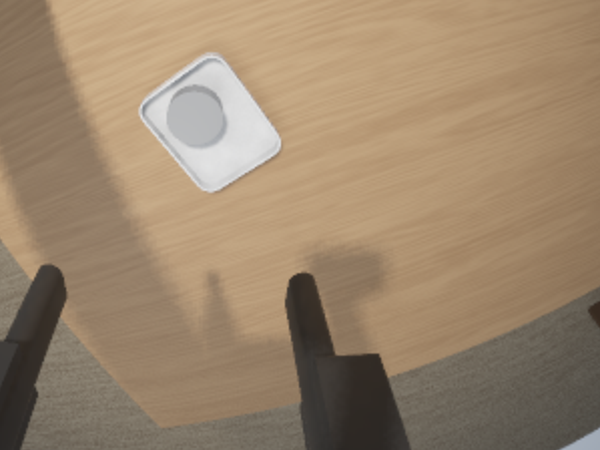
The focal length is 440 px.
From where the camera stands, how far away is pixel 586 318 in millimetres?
2200

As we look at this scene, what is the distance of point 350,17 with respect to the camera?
0.41m

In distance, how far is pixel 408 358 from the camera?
753 millimetres

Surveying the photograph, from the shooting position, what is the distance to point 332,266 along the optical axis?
1.946 ft

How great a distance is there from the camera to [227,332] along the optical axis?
25.21 inches

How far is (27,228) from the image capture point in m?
0.48

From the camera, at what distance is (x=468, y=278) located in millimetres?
658

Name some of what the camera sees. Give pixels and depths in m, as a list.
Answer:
- tray (237,135): 0.460 m
- cylinder (195,115): 0.414 m

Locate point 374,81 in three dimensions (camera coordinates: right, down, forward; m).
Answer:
(0.084, -0.151, 0.454)

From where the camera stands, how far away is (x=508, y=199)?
0.58 m

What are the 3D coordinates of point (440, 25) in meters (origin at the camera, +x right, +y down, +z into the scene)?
(0.161, -0.208, 0.428)
